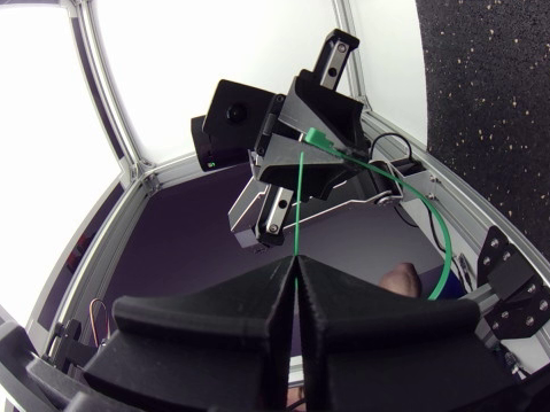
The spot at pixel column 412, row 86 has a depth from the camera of 0.44 meters.
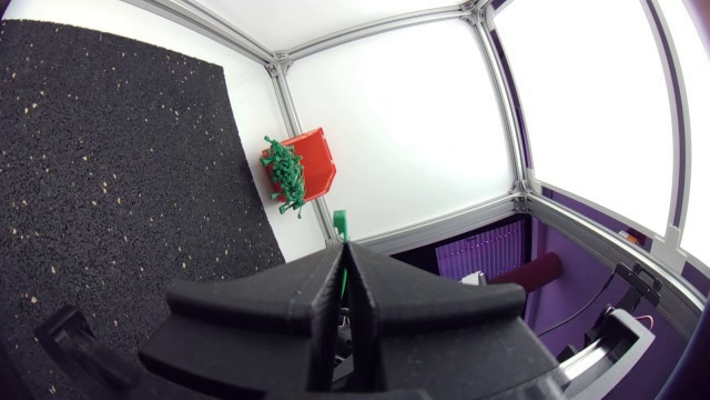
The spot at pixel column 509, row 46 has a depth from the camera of 0.60 meters.
